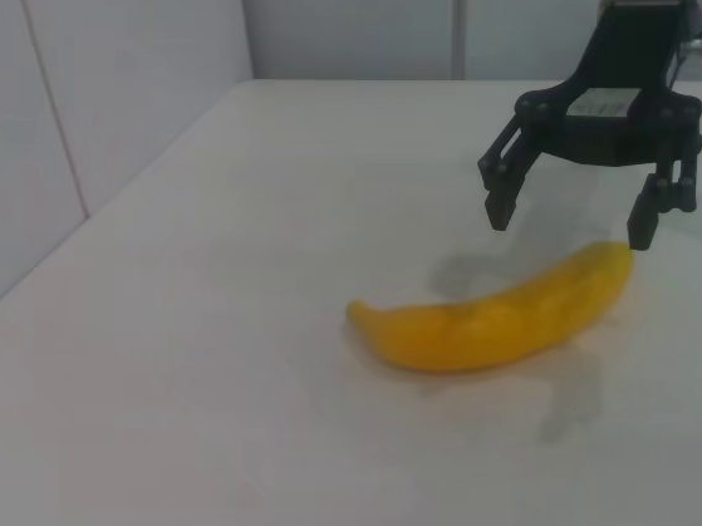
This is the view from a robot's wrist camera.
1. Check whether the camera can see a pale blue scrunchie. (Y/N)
N.
